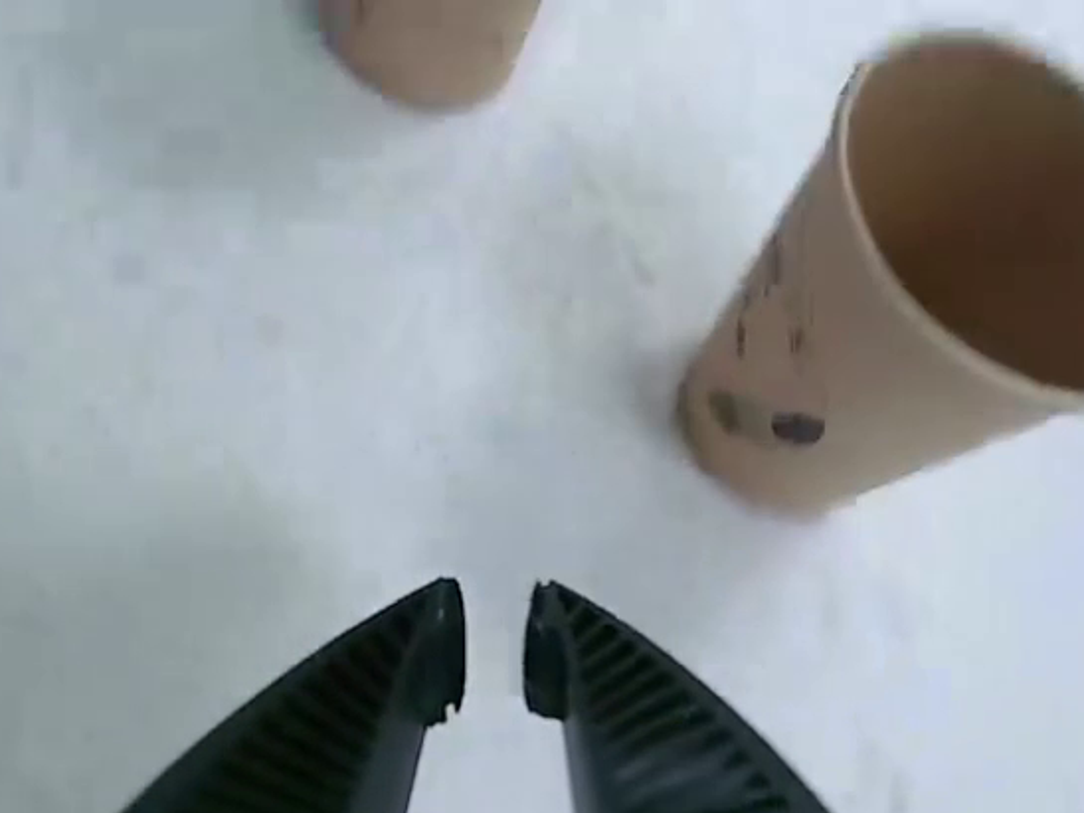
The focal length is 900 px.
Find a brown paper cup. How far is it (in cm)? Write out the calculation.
Pixel: (871, 384)
Opposite edges: (845, 498), (1075, 81)
Apparent span = √((1075 − 845)² + (498 − 81)²) = 476 px
Real span ≈ 9.1 cm
Depth = focal length × real span / apparent span = 900 × 9.1 / 476 = 17.2 cm
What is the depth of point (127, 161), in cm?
21.1
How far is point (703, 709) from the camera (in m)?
0.10
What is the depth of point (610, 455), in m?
0.22
